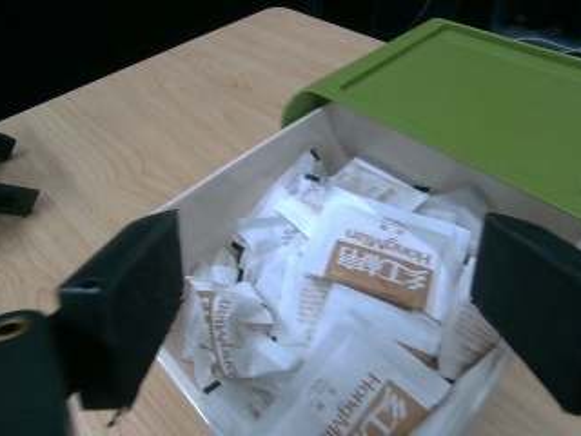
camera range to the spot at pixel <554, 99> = 7.7 inches.
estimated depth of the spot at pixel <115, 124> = 16.3 inches.
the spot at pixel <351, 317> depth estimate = 6.3 inches.
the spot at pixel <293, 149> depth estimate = 8.2 inches.
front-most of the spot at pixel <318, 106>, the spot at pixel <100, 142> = The spot at pixel <318, 106>.
